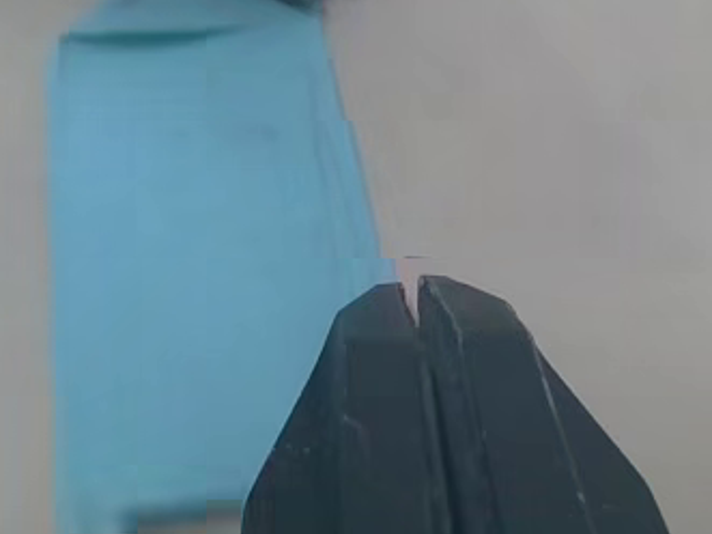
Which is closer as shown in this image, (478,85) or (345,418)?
(345,418)

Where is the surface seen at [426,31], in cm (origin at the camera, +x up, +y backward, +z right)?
(3.6, -12.6, 1.1)

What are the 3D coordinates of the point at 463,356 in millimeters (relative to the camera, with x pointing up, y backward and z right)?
(-8, -74, 9)

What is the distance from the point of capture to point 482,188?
0.381 ft

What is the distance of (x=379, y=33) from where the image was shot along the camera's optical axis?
0.415 ft

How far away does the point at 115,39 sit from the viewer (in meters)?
0.127

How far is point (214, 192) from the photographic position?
0.115 metres

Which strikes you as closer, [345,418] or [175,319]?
[345,418]

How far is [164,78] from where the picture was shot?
124 mm

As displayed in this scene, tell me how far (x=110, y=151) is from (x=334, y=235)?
3.6cm

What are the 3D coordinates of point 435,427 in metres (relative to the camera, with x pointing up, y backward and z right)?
(-0.013, -0.069, 0.006)

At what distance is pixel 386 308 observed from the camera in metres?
0.084

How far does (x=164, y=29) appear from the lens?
0.126 m

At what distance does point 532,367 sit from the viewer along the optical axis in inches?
2.89

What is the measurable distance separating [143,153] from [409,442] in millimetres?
69

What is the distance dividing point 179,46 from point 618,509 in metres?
0.093

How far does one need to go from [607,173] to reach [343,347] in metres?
0.057

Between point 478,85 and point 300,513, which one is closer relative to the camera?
point 300,513

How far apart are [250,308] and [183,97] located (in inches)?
1.45

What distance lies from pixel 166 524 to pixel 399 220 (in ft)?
0.158

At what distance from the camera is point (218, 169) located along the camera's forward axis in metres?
0.117
